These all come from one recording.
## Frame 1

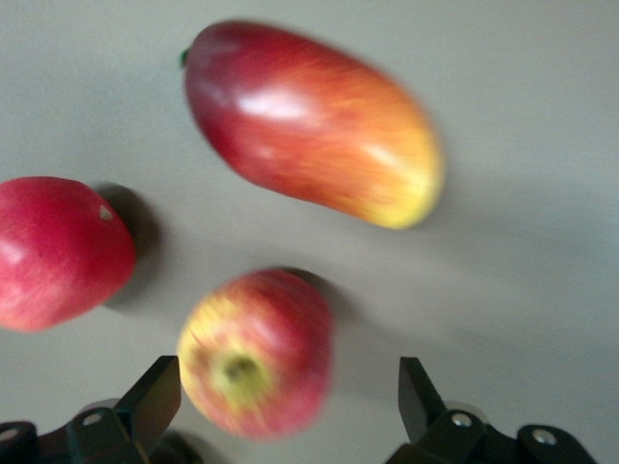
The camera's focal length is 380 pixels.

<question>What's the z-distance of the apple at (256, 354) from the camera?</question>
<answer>roughly 15.5 cm</answer>
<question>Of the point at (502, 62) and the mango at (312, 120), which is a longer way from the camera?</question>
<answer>the point at (502, 62)</answer>
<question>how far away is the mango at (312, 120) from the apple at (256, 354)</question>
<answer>roughly 9.6 cm</answer>
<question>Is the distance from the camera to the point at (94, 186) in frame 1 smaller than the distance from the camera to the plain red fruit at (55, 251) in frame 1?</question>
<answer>no</answer>
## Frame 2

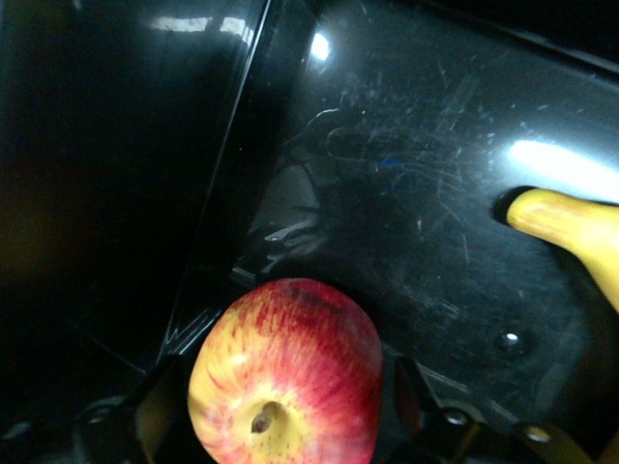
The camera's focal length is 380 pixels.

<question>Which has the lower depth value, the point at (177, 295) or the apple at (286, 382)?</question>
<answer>the apple at (286, 382)</answer>
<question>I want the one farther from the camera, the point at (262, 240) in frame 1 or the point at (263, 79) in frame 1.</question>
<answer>the point at (262, 240) in frame 1</answer>
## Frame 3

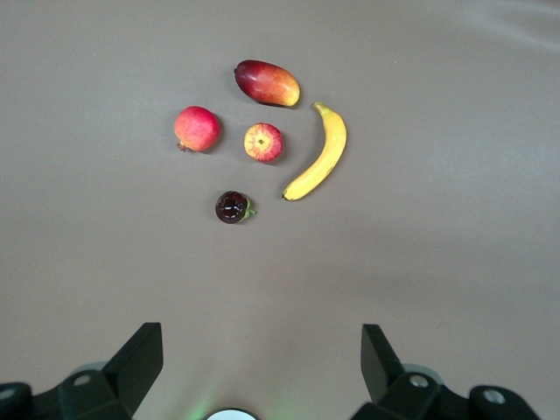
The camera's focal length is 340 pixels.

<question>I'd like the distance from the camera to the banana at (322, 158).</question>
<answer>roughly 62.5 cm</answer>
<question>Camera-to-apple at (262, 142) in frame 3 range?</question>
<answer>roughly 59.4 cm</answer>
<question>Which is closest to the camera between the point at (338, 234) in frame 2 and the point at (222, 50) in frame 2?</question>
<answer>the point at (222, 50) in frame 2</answer>
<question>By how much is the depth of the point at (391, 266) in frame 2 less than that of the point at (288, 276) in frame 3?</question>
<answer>52.7 cm</answer>
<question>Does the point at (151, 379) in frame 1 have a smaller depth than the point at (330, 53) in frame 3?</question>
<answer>yes</answer>
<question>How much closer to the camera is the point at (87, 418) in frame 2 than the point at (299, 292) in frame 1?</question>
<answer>7.2 cm</answer>
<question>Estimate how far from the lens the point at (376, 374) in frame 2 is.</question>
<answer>roughly 12.6 cm</answer>
